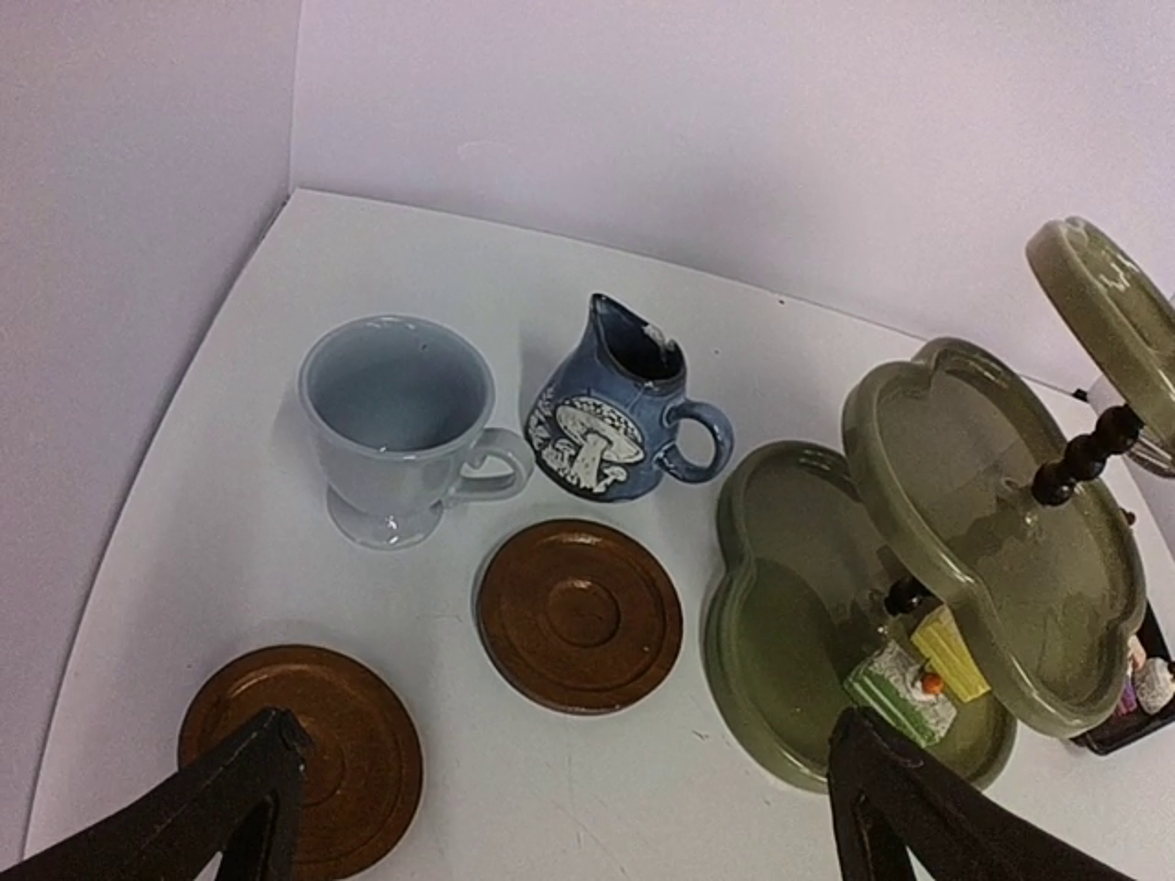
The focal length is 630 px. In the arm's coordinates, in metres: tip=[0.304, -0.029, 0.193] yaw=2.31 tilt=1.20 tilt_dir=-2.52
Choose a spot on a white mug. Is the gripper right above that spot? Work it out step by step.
White mug: pixel (395, 426)
Spot straight below the gripper: (440, 840)
Offset right in the picture ≈ -0.049 m
Offset up in the picture ≈ 0.196 m
Picture right, in the arm's axes = (cos(yaw), sin(yaw)) = (cos(2.31), sin(2.31)) = (-0.674, 0.739)
Picture up, in the arm's axes = (-sin(yaw), cos(yaw)) = (-0.739, -0.674)
Move = offset right * picture right + offset up * picture up = -0.049 * (-0.674, 0.739) + 0.196 * (-0.739, -0.674) = (-0.112, -0.168) m
Target = tip + move = (0.304, -0.029) + (-0.112, -0.168) = (0.192, -0.197) m
Distance to move = sqrt((-0.112)^2 + (-0.168)^2) = 0.202 m
Lined up (within 0.02 m)? 0.202 >= 0.02, so no
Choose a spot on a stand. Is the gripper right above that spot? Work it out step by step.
Stand: pixel (808, 606)
Spot straight below the gripper: (440, 840)
Offset right in the picture ≈ 0.212 m
Offset up in the picture ≈ 0.140 m
Picture right, in the arm's axes = (cos(yaw), sin(yaw)) = (cos(2.31), sin(2.31)) = (-0.674, 0.739)
Picture up, in the arm's axes = (-sin(yaw), cos(yaw)) = (-0.739, -0.674)
Move = offset right * picture right + offset up * picture up = 0.212 * (-0.674, 0.739) + 0.140 * (-0.739, -0.674) = (-0.246, 0.062) m
Target = tip + move = (0.304, -0.029) + (-0.246, 0.062) = (0.058, 0.033) m
Distance to move = sqrt((-0.246)^2 + 0.062^2) = 0.254 m
Lined up (within 0.02 m)? 0.254 >= 0.02, so no
